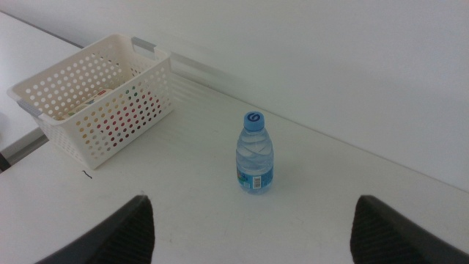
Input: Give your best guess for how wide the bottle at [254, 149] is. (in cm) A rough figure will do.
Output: 6 centimeters
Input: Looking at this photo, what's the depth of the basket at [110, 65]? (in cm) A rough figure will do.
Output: 78 centimeters
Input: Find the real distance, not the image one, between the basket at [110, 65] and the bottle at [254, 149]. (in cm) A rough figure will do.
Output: 45 centimeters
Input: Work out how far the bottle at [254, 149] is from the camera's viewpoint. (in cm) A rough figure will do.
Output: 52 centimeters
